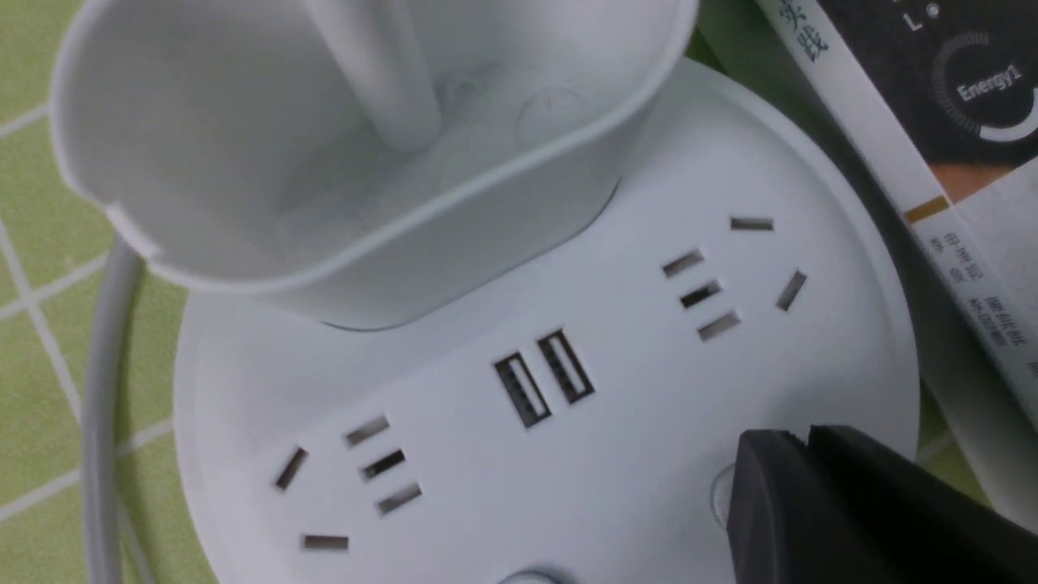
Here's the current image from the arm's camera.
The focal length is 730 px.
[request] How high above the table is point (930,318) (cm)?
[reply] 0.0 centimeters
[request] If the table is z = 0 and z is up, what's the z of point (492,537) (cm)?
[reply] 2.4 centimeters
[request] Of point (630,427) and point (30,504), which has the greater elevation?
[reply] Point (630,427)
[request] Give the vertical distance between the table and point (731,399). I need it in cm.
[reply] 2.1 centimeters
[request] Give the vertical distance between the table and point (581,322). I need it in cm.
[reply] 2.3 centimeters
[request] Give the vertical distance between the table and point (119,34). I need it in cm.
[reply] 7.8 centimeters
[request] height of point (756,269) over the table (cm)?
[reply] 2.0 centimeters
